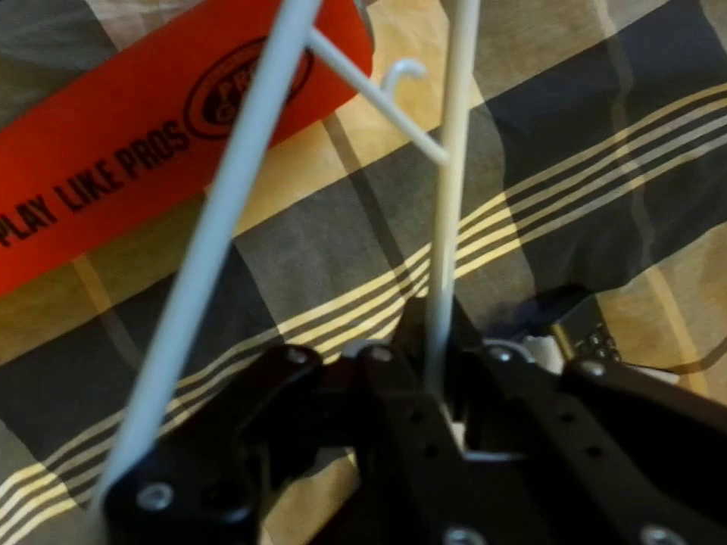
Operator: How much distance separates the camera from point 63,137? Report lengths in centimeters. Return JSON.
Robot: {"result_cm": 22.7}
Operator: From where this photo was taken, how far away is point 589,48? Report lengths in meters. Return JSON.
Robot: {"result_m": 0.313}
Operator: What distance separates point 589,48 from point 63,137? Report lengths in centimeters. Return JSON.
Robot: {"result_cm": 27.1}
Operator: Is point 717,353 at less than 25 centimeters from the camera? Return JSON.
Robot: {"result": false}
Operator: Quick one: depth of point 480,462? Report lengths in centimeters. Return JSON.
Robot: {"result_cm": 9.5}
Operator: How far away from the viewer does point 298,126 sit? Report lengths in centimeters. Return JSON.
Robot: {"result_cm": 26.3}
